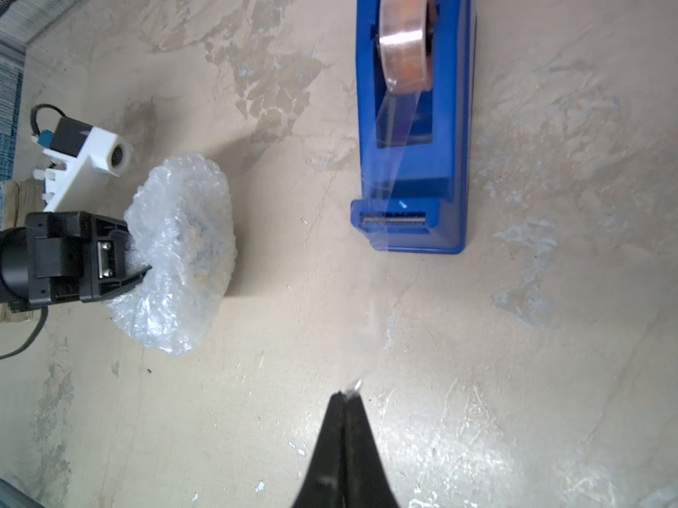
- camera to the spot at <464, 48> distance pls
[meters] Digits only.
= 0.143
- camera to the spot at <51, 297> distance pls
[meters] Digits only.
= 0.203
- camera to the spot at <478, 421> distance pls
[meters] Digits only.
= 0.172
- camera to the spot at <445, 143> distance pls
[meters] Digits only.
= 0.142
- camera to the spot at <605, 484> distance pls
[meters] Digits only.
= 0.145
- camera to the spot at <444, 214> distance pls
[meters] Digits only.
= 0.135
